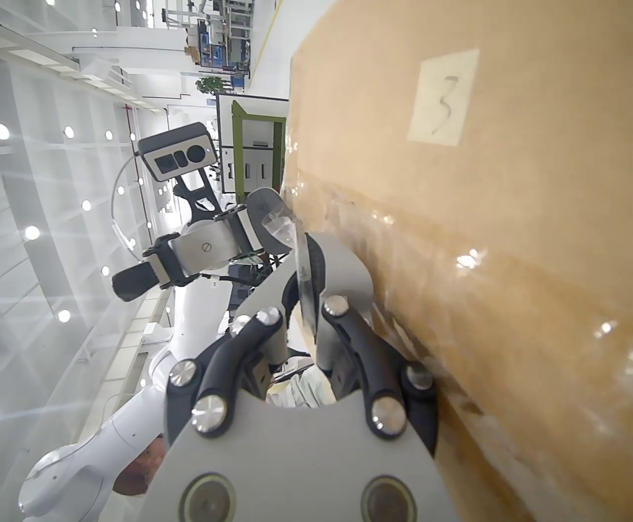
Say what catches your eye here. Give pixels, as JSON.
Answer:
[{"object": "box", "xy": [495, 198]}]

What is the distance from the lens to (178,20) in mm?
4414

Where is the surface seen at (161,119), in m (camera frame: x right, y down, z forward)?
(-3.915, -3.621, 6.182)

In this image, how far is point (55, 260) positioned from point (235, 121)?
16.049 ft

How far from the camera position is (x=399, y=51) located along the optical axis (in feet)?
0.23

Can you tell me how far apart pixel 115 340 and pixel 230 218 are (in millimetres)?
6784

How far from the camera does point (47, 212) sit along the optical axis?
3.85 metres

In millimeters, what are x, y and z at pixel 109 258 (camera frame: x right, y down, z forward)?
(-4455, 133, 5202)

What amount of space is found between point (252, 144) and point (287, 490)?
182.7cm

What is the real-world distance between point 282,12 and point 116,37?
14.000 ft

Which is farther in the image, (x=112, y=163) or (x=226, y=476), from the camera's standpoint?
(x=112, y=163)

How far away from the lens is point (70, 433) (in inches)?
148.18

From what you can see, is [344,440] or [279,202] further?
[279,202]

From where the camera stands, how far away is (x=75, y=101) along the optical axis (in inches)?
172.94

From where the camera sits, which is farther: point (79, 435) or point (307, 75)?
point (79, 435)

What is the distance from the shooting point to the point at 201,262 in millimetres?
224

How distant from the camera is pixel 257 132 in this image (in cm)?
157.6

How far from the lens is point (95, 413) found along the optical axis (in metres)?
4.18
